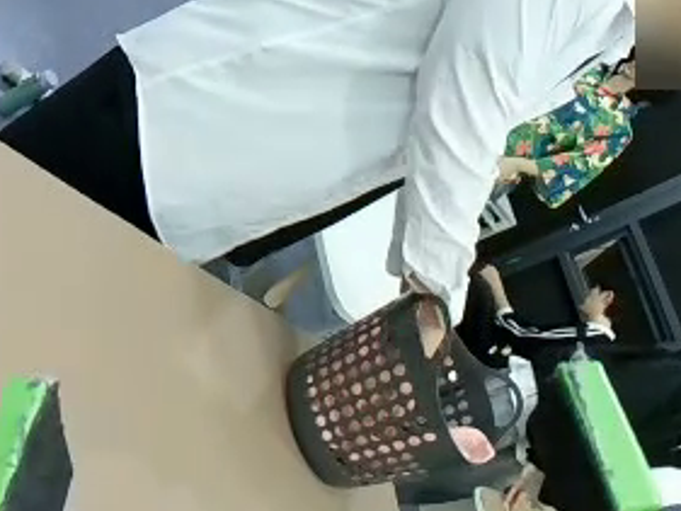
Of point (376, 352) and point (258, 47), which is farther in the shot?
point (376, 352)

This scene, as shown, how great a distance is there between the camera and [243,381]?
1.041 m

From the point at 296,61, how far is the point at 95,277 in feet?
1.062

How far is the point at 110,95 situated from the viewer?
0.986 meters

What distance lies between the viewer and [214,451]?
919 millimetres

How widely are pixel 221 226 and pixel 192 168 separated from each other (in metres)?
0.085

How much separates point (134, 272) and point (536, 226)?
13.137ft

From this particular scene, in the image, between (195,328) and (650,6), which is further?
(195,328)

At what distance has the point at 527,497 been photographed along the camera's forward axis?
2357 mm

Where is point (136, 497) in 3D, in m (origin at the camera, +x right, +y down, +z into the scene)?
(-0.183, 0.224, 0.770)

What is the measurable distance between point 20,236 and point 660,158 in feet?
13.652

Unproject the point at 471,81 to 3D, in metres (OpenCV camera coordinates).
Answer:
(0.140, -0.183, 0.911)

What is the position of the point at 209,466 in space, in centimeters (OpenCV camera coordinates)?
(-13.6, 22.4, 90.4)

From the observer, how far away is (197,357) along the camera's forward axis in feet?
3.164

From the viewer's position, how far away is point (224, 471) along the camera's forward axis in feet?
3.029

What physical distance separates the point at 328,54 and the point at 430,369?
14.79 inches

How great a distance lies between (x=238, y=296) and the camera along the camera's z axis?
1.105 meters

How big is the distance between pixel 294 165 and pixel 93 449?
41.0cm

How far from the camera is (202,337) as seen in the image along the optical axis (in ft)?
3.231

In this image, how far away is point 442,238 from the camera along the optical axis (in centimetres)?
98.2
